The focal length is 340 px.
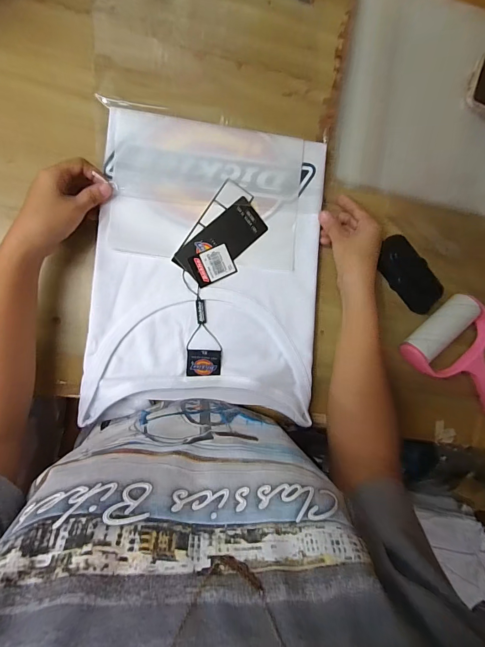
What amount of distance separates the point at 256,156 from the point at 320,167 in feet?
0.264

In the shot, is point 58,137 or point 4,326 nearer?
point 4,326

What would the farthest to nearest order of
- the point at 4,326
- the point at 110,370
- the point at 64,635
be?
the point at 110,370, the point at 4,326, the point at 64,635

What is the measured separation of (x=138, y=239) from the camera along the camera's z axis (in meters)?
0.389

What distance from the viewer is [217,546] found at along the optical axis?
20.7 cm

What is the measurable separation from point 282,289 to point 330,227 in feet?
0.302

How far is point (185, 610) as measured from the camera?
0.174 meters

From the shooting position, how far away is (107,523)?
0.200 m

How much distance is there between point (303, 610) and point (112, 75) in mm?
515

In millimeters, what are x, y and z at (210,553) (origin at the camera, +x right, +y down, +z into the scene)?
(-19, 135, 203)

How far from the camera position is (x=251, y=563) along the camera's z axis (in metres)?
0.202

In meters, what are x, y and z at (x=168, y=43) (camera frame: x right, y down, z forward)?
(-0.088, -0.333, 0.409)

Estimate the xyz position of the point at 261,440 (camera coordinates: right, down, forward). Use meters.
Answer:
(0.016, 0.101, 0.298)

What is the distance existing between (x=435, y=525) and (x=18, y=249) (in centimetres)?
87.2

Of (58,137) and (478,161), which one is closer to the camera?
(58,137)

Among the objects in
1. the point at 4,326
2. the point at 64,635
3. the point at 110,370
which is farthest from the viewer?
the point at 110,370

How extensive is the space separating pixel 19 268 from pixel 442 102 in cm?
55.6

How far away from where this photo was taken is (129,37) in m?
0.401

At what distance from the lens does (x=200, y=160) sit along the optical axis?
399 millimetres

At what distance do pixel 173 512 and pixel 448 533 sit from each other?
2.485ft

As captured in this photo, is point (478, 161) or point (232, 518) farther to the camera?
point (478, 161)

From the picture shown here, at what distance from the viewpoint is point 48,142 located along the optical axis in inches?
15.13

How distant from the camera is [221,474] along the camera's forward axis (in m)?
0.251
